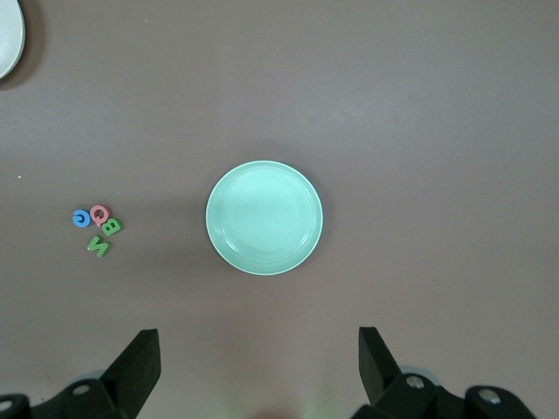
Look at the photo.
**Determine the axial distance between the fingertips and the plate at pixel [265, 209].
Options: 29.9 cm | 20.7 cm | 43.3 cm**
43.3 cm

